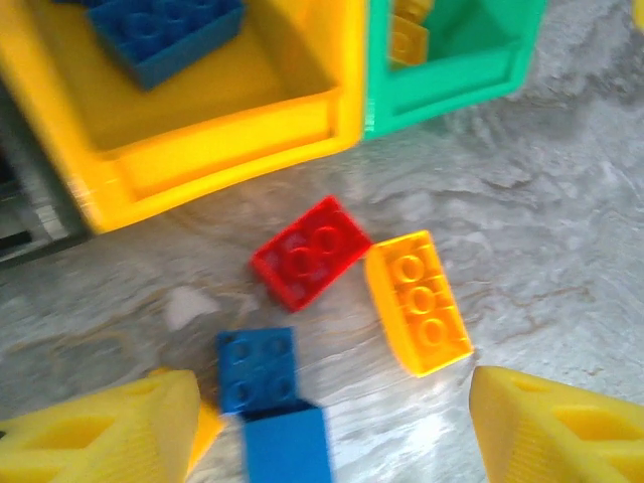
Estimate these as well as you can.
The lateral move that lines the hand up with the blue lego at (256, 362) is 3 centimetres to the left.
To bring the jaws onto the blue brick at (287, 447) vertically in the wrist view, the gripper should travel 6 centimetres down.
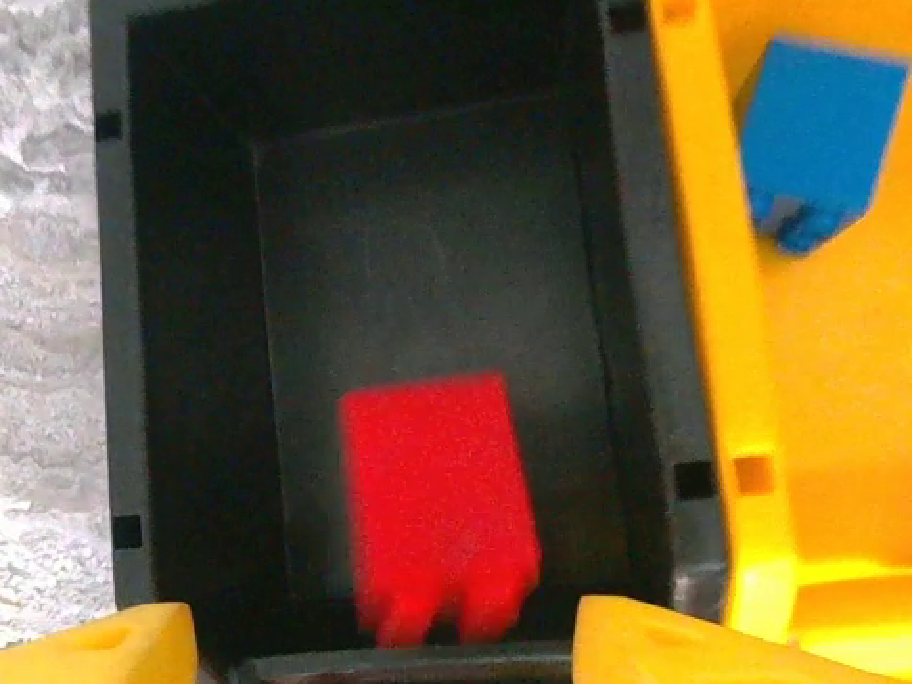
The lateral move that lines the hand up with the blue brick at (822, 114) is 10 centimetres to the right.
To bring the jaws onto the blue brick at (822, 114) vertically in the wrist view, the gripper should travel 5 centimetres up.
